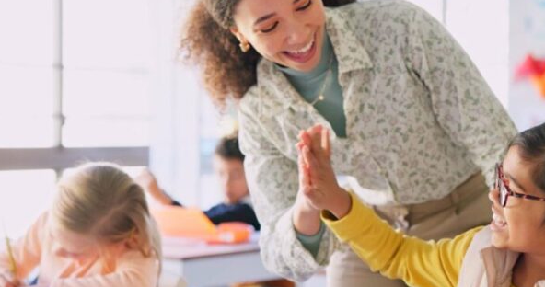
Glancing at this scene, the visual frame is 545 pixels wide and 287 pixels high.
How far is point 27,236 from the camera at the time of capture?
292cm

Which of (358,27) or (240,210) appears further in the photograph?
(240,210)

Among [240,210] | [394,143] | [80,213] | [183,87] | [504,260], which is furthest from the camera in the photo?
[183,87]

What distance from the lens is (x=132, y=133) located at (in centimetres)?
543

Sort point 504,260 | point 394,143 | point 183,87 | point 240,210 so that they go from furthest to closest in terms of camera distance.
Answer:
point 183,87, point 240,210, point 394,143, point 504,260

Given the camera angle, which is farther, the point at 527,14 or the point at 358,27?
the point at 527,14

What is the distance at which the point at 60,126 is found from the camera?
5092 millimetres

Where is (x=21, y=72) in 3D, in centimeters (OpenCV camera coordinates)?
(-110, -31, 497)

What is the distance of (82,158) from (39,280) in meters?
2.42

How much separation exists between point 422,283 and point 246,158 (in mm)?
500

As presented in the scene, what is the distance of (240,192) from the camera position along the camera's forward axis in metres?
4.52

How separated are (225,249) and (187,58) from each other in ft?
5.28

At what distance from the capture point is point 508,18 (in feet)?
17.9

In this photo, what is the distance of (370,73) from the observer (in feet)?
6.60

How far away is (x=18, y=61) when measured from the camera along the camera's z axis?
496cm

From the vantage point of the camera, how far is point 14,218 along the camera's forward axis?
16.5 ft

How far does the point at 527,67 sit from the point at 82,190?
321cm

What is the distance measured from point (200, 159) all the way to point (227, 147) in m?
0.70

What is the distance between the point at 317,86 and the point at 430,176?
269mm

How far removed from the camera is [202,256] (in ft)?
11.9

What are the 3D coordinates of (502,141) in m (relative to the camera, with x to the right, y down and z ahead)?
(0.40, 0.00, 1.92)

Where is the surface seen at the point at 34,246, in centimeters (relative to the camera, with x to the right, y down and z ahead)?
(-61, 27, 292)
